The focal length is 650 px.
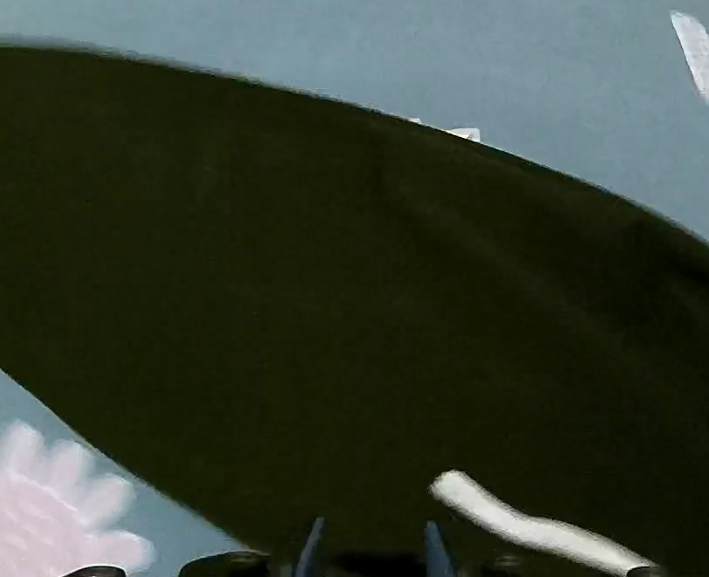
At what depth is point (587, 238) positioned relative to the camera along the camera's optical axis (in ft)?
0.953

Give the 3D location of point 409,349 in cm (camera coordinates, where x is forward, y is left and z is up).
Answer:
(27.4, -2.3, -2.6)

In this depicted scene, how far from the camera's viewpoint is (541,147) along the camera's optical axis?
1.191ft

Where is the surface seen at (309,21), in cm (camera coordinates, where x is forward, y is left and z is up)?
(44.6, 3.4, 19.7)

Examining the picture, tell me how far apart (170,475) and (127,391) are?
45 millimetres

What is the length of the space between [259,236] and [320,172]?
2.00 inches

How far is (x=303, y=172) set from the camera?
13.27 inches

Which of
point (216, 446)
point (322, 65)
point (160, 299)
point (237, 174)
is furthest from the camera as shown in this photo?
point (322, 65)

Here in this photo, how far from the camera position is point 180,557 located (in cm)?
22.7

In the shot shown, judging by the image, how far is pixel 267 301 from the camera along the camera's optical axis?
291mm

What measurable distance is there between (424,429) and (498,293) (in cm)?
7.5

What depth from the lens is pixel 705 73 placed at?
16.96 inches

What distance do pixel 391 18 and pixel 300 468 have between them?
1.120 feet

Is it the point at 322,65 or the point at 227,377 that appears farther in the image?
the point at 322,65

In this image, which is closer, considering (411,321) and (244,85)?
(411,321)

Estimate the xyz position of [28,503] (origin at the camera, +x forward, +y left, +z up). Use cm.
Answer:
(23.9, 14.0, -8.6)

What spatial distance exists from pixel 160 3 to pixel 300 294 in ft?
1.057

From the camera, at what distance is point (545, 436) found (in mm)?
248

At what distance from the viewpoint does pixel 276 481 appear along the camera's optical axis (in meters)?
0.242

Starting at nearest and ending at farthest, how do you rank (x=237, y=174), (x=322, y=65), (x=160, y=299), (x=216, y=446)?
(x=216, y=446) → (x=160, y=299) → (x=237, y=174) → (x=322, y=65)

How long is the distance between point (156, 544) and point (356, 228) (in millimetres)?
172

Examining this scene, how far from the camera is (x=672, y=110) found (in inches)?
15.61

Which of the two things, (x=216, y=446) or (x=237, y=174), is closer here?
(x=216, y=446)
